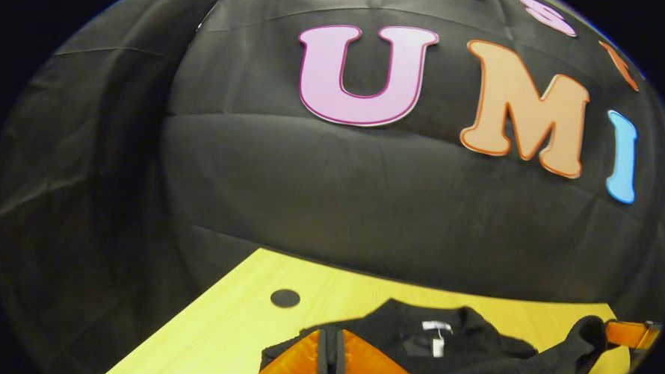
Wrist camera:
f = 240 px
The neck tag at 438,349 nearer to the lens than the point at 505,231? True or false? true
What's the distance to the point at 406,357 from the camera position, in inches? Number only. 9.1
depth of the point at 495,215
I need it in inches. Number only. 15.5
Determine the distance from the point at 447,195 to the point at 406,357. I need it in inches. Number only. 12.9
